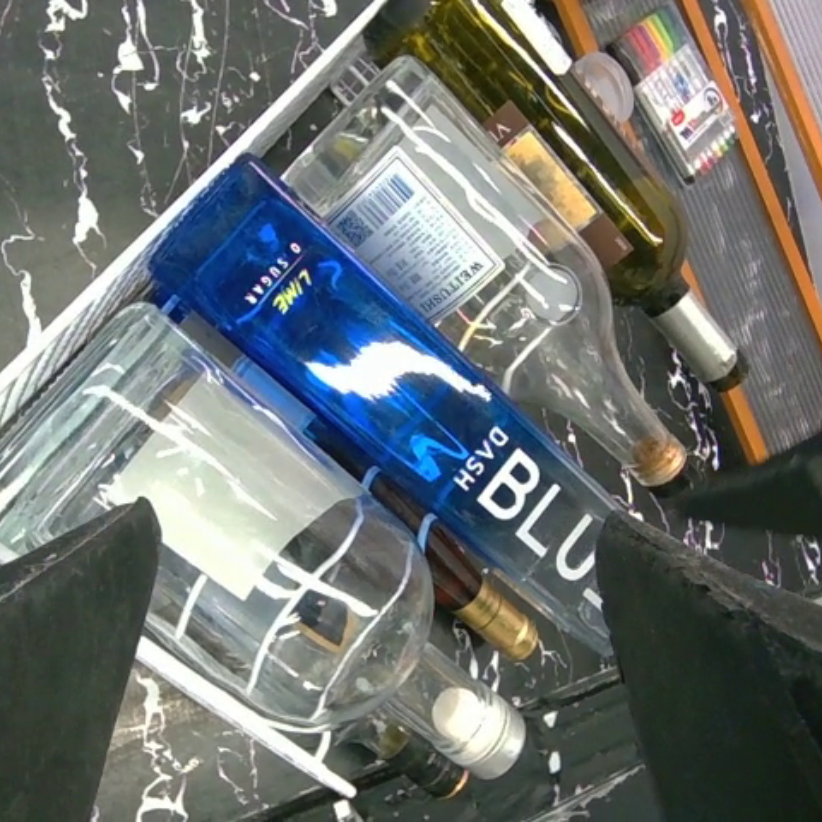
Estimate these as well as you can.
Q1. Tell me if the white box near (120, 286) is on the left or right side of the fingertips as seen in the image.
A1. Left

Q2. Looking at the picture, would you say the wine bottle near (403, 175) is left or right of the white box near (120, 286)?
A2. Right

Q3. Going from the wine bottle near (403, 175) to the blue bottle near (252, 266), what are the camera-frame left/right, up/down and forward/back distances? (Unit: centimetres)
A3. Left 5.7 cm, down 4.2 cm and back 2.5 cm

Q4. Say the robot moves its gripper 20 cm forward in the direction it's pointing. Would the fingertips end up past where they'd be level with the white box near (120, 286)?
A4. Yes

